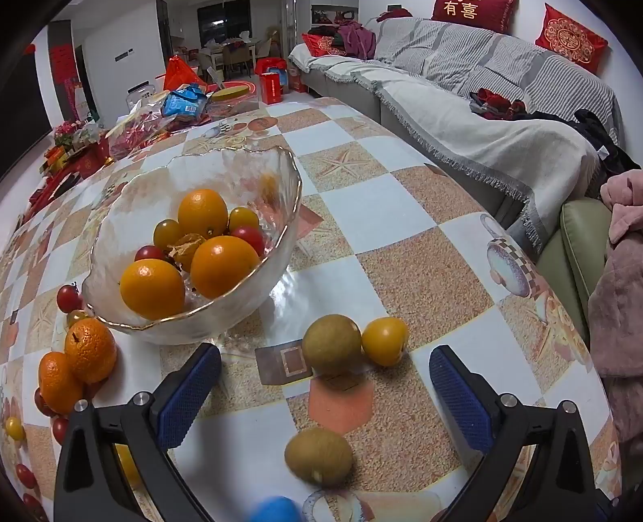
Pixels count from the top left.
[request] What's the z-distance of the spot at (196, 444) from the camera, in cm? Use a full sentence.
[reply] In camera coordinates, the spot at (196, 444) has a depth of 8.1 cm.
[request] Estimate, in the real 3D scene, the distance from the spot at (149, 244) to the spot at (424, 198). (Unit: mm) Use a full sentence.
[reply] The distance from the spot at (149, 244) to the spot at (424, 198) is 200 mm.
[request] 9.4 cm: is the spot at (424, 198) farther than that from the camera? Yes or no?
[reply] Yes.
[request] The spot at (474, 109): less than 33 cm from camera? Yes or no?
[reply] No.
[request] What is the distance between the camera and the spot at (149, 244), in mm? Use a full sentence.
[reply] The spot at (149, 244) lies at roughly 143 mm from the camera.
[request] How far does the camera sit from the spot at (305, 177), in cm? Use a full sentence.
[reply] The spot at (305, 177) lies at roughly 20.1 cm from the camera.
